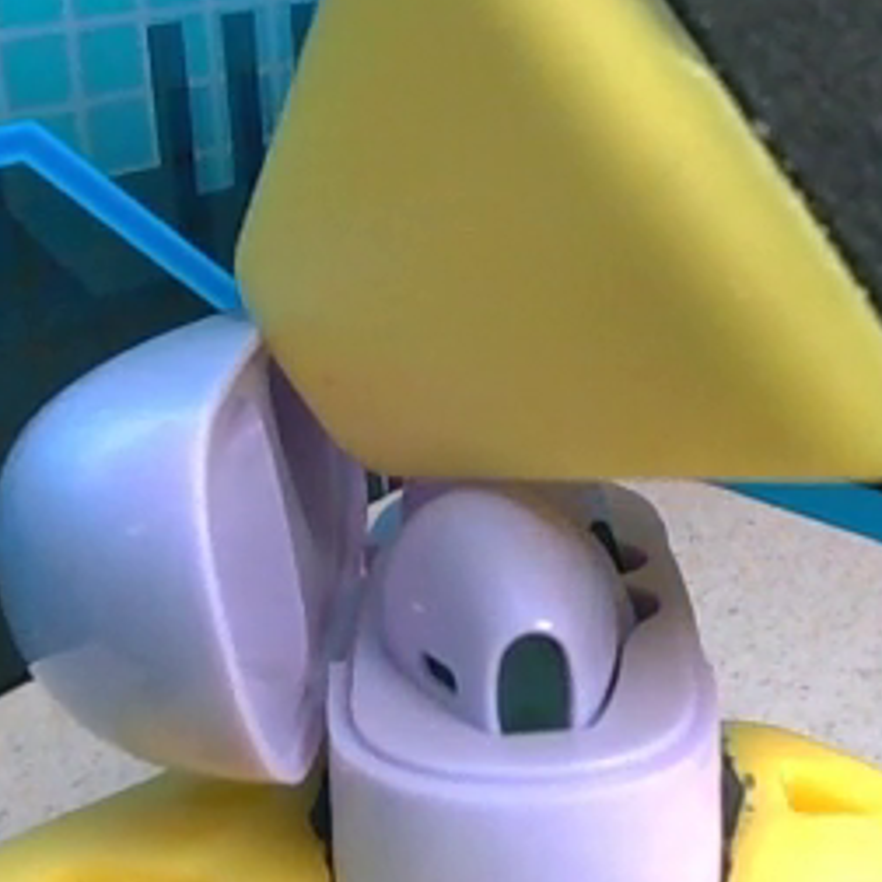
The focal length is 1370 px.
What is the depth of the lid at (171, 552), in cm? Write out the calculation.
Physical span: about 2.4 cm
Edges: (128, 749), (224, 319)
Span in the image = sqrt((224 - 128)^2 + (749 - 319)^2) = 441 px
Distance from the camera = focal length * physical span / span in the image = 1370 * 2.4 / 441 = 7.5 cm
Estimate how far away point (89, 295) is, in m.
0.64
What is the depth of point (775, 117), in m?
0.05
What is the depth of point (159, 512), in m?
0.07
